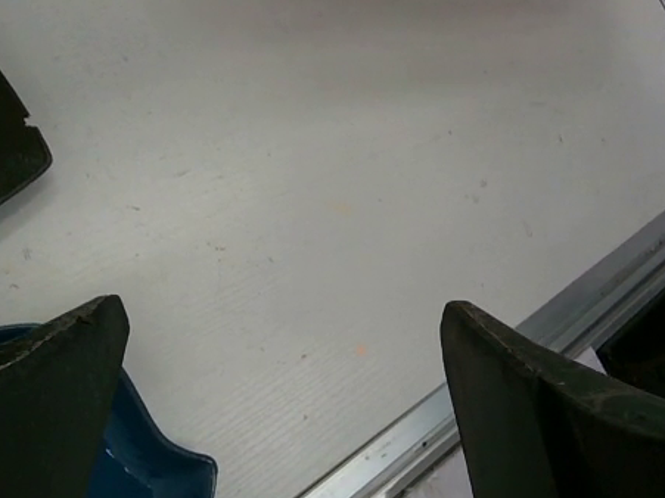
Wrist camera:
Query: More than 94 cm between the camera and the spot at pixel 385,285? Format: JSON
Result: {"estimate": false}
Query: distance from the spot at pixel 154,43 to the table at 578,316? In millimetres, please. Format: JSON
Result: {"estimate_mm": 381}
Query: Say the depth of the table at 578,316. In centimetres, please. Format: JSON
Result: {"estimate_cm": 47.5}
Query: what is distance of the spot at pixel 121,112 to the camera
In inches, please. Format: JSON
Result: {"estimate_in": 13.8}
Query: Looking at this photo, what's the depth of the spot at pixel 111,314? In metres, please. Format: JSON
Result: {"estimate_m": 0.139}
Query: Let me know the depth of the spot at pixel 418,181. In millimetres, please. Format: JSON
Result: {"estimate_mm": 434}
